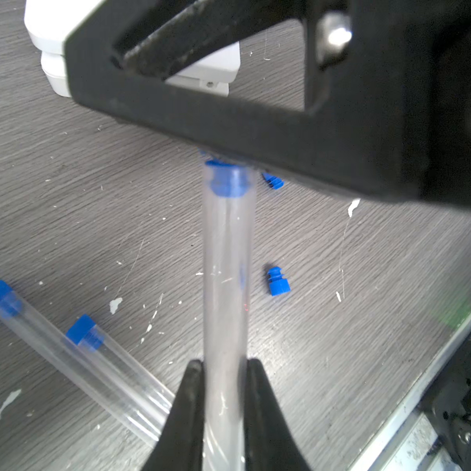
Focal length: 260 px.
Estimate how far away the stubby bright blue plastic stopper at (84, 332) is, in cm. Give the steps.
Real size ≈ 2.1 cm
Edges: (74, 323), (99, 346)
Size in the image = √((99 - 74)² + (346 - 323)²) = 34 px
Distance = focal length × real size / size in the image = 260 × 2.1 / 34 = 16.1 cm
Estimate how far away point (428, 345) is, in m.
0.255
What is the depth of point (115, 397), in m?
0.174
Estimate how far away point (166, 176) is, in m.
0.221
